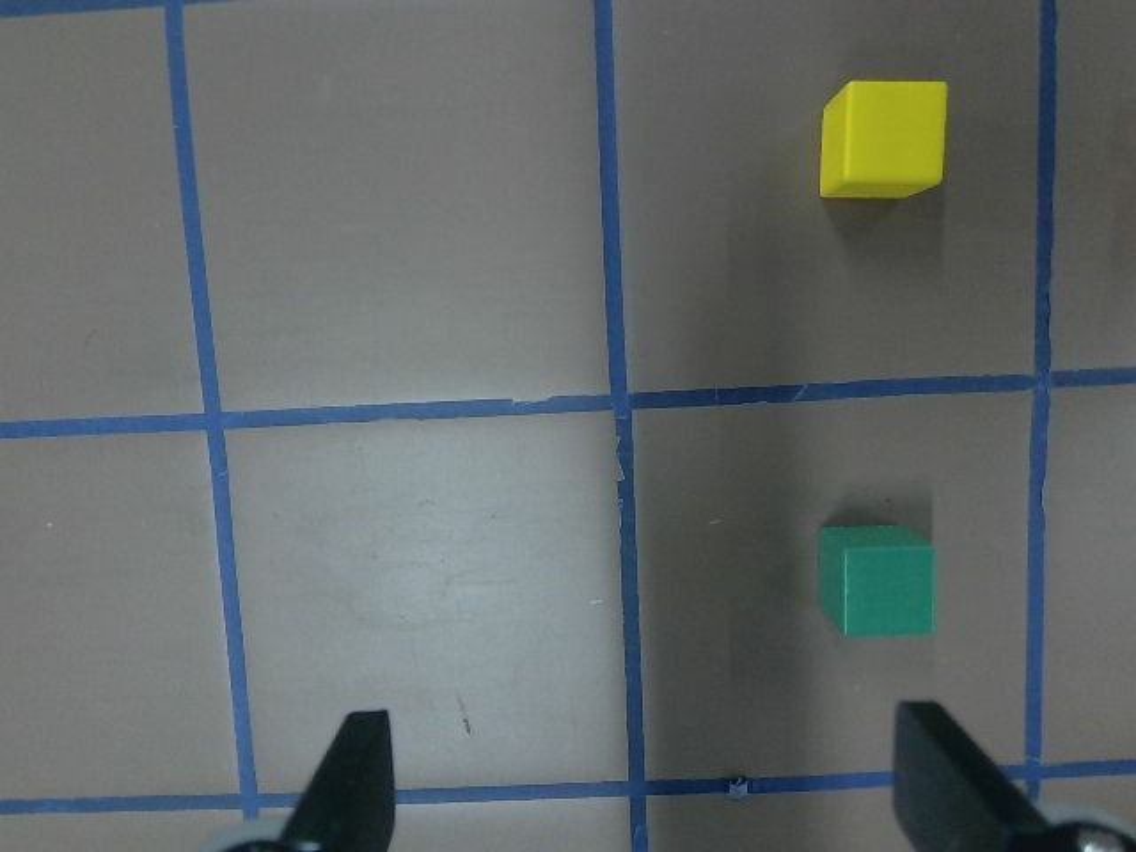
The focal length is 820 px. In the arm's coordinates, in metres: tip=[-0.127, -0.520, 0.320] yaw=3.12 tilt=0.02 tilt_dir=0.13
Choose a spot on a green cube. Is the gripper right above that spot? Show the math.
Green cube: at (877, 568)
Spot straight below the gripper: (607, 465)
Error right in the picture ≈ 0.144 m
Error up in the picture ≈ -0.051 m
Picture right, in the arm's axes = (cos(yaw), sin(yaw)) = (cos(3.12), sin(3.12)) = (-1.000, 0.022)
Picture up, in the arm's axes = (-sin(yaw), cos(yaw)) = (-0.022, -1.000)
Move = error right × picture right + error up × picture up = 0.144 × (-1.000, 0.022) + (-0.051) × (-0.022, -1.000) = (-0.143, 0.054) m
New position = tip + move = (-0.127, -0.520) + (-0.143, 0.054) = (-0.270, -0.466) m
Length of the move = √((-0.143)² + 0.054²) = 0.153 m
Lined up (within 0.02 m)? 0.153 ≥ 0.02, so no
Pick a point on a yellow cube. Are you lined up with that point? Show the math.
Yellow cube: at (884, 128)
Spot straight below the gripper: (607, 465)
Error right in the picture ≈ 0.140 m
Error up in the picture ≈ 0.178 m
Picture right, in the arm's axes = (cos(yaw), sin(yaw)) = (cos(3.12), sin(3.12)) = (-1.000, 0.022)
Picture up, in the arm's axes = (-sin(yaw), cos(yaw)) = (-0.022, -1.000)
Move = error right × picture right + error up × picture up = 0.140 × (-1.000, 0.022) + 0.178 × (-0.022, -1.000) = (-0.144, -0.175) m
New position = tip + move = (-0.127, -0.520) + (-0.144, -0.175) = (-0.271, -0.695) m
Length of the move = √((-0.144)² + (-0.175)²) = 0.227 m
Lined up (within 0.02 m)? 0.227 ≥ 0.02, so no
